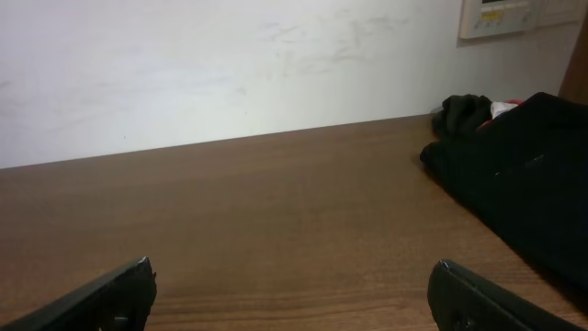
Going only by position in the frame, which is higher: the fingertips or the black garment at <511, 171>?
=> the black garment at <511, 171>
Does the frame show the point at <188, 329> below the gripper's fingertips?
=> yes
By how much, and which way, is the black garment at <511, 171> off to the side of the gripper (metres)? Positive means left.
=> -0.272
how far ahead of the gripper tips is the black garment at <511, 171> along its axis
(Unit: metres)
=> 0.261
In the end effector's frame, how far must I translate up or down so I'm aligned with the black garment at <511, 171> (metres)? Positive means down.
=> 0.089
